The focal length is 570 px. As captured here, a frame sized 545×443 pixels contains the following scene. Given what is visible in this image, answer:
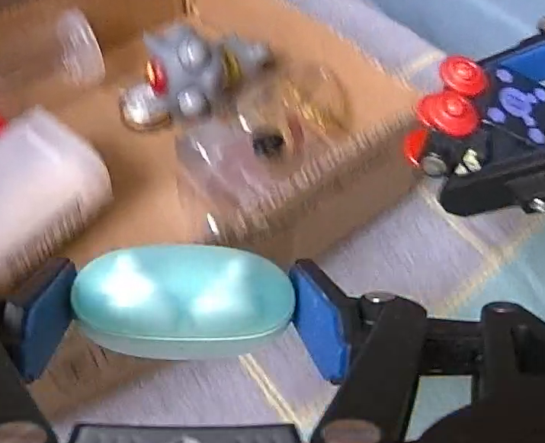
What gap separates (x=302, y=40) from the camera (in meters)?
0.34

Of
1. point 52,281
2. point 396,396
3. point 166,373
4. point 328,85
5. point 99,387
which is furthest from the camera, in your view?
point 328,85

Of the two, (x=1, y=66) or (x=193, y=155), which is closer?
(x=193, y=155)

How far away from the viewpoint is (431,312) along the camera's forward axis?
29.1cm

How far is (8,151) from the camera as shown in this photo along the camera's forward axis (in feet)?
0.88

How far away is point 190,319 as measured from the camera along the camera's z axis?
125 millimetres

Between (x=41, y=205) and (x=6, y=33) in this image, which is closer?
(x=41, y=205)

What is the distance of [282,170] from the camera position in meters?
0.24

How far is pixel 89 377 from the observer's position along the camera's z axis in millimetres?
231

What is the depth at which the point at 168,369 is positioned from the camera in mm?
267

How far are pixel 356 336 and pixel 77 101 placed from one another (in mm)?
313

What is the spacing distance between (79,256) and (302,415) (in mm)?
139

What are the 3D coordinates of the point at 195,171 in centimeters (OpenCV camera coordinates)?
(-3.4, -2.2, 25.2)

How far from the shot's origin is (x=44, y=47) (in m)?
0.36

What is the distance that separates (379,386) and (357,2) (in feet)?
1.49

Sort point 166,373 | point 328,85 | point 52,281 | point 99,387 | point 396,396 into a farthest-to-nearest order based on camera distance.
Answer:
point 328,85
point 166,373
point 99,387
point 52,281
point 396,396

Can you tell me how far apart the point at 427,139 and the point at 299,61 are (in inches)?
6.37

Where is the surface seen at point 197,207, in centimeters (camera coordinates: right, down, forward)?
(-3.4, -0.6, 25.7)

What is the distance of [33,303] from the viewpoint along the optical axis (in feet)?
0.35

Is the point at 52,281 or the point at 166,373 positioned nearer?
the point at 52,281

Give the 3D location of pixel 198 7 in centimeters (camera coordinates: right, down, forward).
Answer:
(-5.7, -17.0, 42.6)

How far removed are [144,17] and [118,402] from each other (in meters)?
0.29

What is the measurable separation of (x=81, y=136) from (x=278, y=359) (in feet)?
0.62
